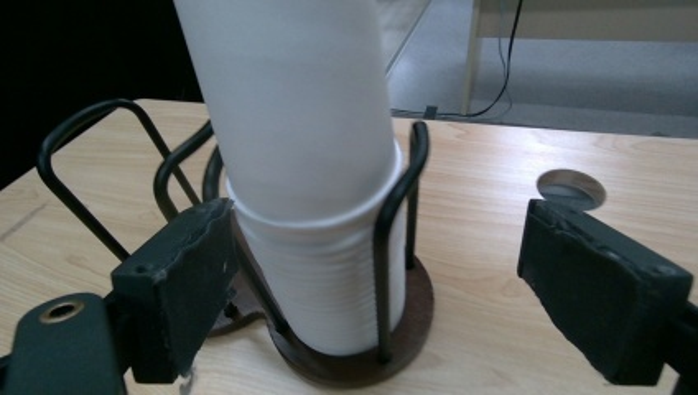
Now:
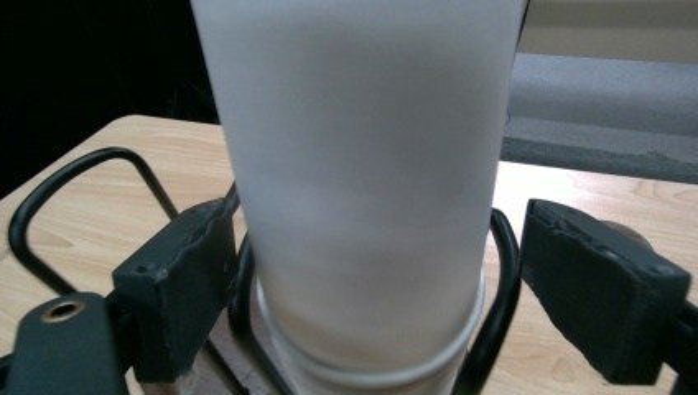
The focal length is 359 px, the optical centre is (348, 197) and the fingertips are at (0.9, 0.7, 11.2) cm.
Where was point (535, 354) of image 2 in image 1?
[489, 277]
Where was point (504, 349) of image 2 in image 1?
[461, 274]
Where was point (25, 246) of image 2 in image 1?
[49, 171]
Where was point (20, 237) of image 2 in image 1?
[46, 163]
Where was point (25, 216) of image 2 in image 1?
[47, 149]
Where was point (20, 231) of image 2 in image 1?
[45, 158]
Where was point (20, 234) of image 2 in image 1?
[45, 161]
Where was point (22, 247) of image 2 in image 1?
[46, 171]
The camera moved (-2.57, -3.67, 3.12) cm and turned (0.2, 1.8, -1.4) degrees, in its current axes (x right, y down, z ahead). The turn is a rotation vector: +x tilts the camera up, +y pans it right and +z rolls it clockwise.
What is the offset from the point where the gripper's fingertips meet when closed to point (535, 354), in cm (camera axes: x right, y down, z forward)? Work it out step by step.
Same point in image 1: (489, 277)
Lens distortion: small
Without the rotation = (489, 277) rotated by (-0.2, -1.8, 1.4) degrees = (474, 281)
Parallax in y = 281 - 354 = -73 px
Pixels from centre = 281 - 197 = 84 px
Depth = (focal length * move down - pixels from centre * move ahead) / parallax = (359 * (-3.67) - 84 * 3.12) / (-73) = (-1317.53 - 262.08) / (-73) = -1579.61 / (-73) = 21.6 cm
Right of the camera: about 11.4 cm
Down from the camera: about 9.6 cm
Offset = (right, down, depth) - fingertips = (11.4, 9.6, 21.6) - (0.9, 0.7, 11.2) = (10.5, 8.9, 10.4) cm
Would closing now pinch that exact spot? no
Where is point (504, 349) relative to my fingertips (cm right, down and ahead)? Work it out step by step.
Same point in image 1: (461, 274)
Lens distortion: small
Without the rotation = (461, 274) rotated by (-0.2, -1.8, 1.4) degrees = (447, 277)
Parallax in y = 277 - 349 = -72 px
Pixels from centre = 277 - 197 = 80 px
Depth = (focal length * move down - pixels from centre * move ahead) / parallax = (359 * (-3.67) - 80 * 3.12) / (-72) = (-1317.53 - 249.6) / (-72) = -1567.13 / (-72) = 21.8 cm
Right of the camera: about 9.6 cm
Down from the camera: about 9.4 cm
Offset = (right, down, depth) - fingertips = (9.6, 9.4, 21.8) - (0.9, 0.7, 11.2) = (8.7, 8.7, 10.6) cm
Would closing now pinch that exact spot? no
